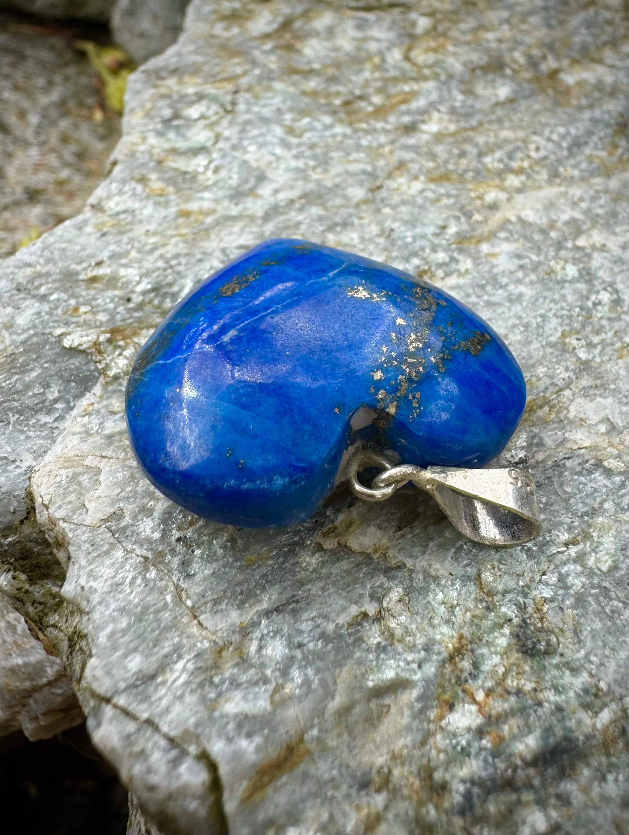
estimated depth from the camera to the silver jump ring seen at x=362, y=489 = 2.7 inches
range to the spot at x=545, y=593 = 2.7 inches
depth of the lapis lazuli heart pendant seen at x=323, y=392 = 2.6 inches
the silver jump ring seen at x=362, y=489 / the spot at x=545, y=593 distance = 0.5 inches
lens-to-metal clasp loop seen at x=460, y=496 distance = 2.7 inches
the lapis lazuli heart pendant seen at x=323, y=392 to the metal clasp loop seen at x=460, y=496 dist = 0.5 inches
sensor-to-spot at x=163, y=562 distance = 2.8 inches
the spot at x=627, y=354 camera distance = 3.2 inches
